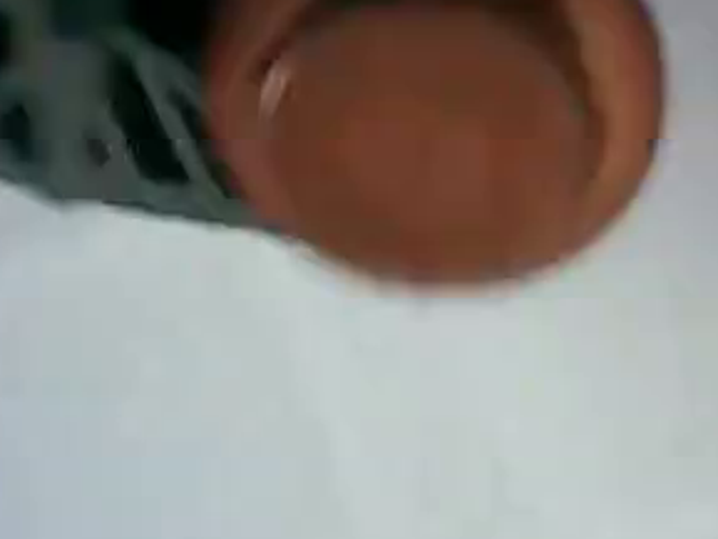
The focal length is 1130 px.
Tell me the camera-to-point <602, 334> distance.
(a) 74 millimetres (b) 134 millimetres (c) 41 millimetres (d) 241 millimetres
d
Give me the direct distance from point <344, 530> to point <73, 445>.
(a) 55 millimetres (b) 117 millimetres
a
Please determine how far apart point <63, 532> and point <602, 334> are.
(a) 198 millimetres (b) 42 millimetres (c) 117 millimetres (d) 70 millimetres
c
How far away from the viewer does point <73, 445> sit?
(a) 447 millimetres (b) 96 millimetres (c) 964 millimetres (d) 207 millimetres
d
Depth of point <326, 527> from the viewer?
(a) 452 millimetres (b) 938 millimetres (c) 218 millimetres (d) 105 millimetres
c
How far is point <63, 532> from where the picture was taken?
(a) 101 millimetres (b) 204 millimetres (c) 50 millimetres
b
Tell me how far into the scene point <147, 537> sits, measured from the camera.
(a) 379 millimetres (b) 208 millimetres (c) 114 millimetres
b
